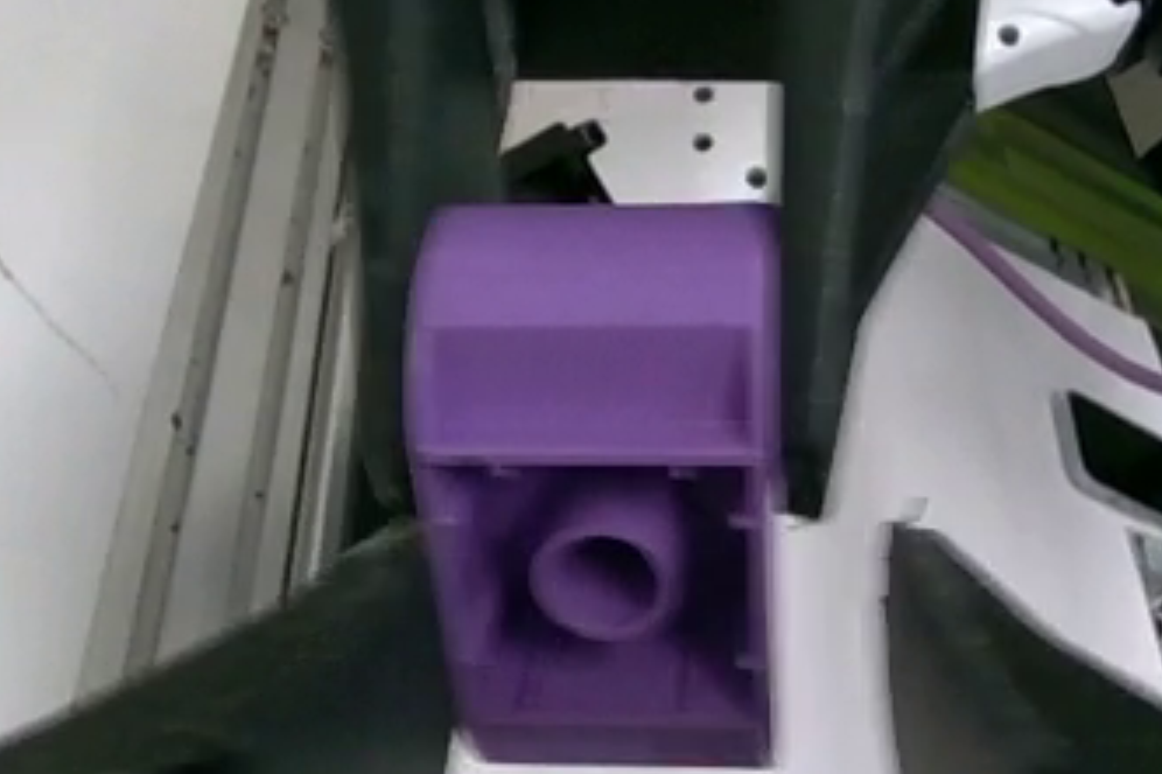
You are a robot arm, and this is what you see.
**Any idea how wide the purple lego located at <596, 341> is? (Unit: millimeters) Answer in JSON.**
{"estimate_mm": 32}

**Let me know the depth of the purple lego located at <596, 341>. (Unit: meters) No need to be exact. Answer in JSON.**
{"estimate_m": 0.12}

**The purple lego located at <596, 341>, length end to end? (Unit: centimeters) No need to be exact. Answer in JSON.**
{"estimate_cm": 6}

